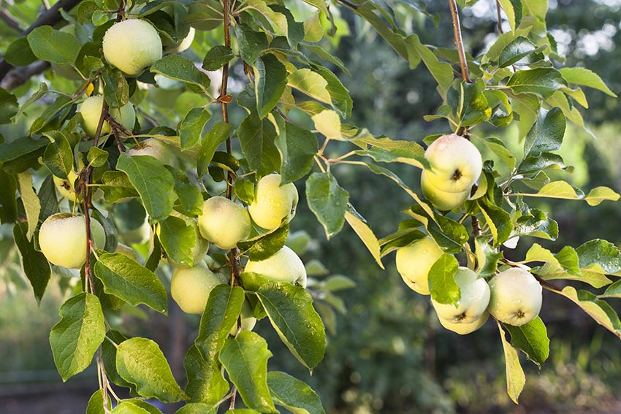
The green leaf at column 77, row 334 lies at roughly 81.4 cm from the camera.
The range from the camera to the green apple at column 68, row 239 is 85.4 cm.
The apple at column 451, row 171 sits 80.3 cm from the camera.
The 3D distance between the green apple at column 68, row 239 and the green leaf at column 77, row 334 comes to 9.1 cm.
